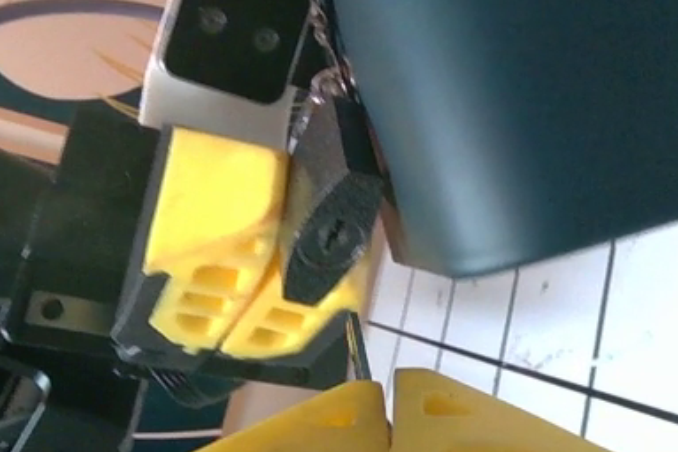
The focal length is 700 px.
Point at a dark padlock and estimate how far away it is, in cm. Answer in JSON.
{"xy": [333, 197], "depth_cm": 12.3}
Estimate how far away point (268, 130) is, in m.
0.23
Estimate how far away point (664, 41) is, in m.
0.07
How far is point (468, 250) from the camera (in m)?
0.08
